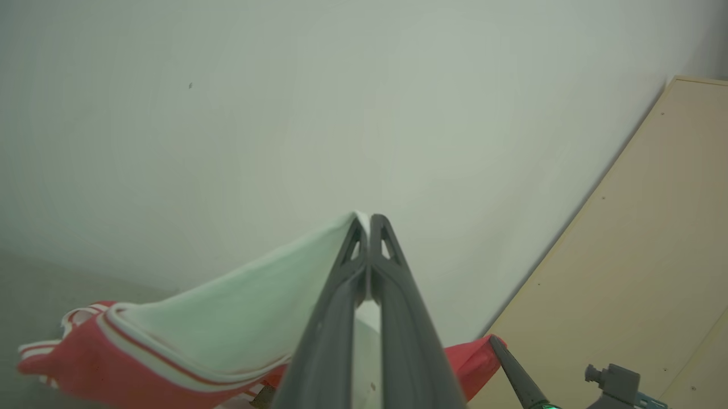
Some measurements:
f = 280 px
The photo places the spot at pixel 504,267 at a depth of 110.5 cm.
The photo places the spot at pixel 405,66 at a depth of 54.8 cm.
The photo places the spot at pixel 209,188 at a depth of 49.5 cm.
The photo places the spot at pixel 543,209 at a depth of 102.2 cm.
The photo places the spot at pixel 421,125 at a depth of 62.6 cm.
The photo places the spot at pixel 151,249 at a depth of 48.0 cm.
The straight-line distance between the spot at pixel 405,66 and the spot at pixel 209,188 is 44.9 cm.
From the lens, the spot at pixel 309,16 is about 44.9 cm away.
